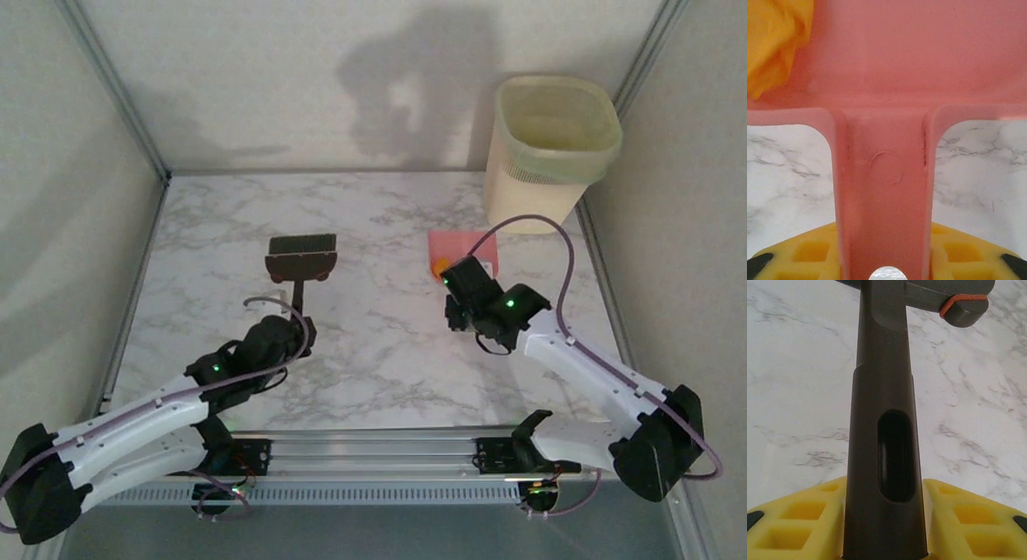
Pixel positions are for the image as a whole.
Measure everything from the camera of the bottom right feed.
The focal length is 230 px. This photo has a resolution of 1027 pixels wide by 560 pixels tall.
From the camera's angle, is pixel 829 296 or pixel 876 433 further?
pixel 829 296

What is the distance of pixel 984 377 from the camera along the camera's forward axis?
34.6cm

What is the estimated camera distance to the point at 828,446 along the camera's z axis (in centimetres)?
20.9

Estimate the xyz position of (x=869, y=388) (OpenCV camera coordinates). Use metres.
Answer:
(-0.006, -0.011, 0.078)

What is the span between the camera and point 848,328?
261 millimetres

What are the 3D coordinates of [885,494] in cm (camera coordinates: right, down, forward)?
(0.0, 2.6, 7.9)

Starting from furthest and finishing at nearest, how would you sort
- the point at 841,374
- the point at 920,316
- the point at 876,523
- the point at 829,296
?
the point at 920,316
the point at 829,296
the point at 841,374
the point at 876,523

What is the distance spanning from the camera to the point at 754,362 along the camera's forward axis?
20.3cm

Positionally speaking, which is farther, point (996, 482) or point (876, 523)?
point (996, 482)

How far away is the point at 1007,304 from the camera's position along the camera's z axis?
1.496ft

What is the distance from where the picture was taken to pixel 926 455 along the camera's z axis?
254mm

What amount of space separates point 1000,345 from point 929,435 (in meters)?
0.25

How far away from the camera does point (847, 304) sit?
0.889 feet

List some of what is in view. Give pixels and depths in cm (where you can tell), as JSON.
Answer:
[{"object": "dark brown brush", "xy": [882, 396], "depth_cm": 7.6}, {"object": "orange-red band", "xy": [969, 297]}]

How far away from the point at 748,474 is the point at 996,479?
0.902ft

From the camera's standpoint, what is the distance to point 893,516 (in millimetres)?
65

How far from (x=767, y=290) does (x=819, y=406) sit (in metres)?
0.13

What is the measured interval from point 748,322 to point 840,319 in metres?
0.09
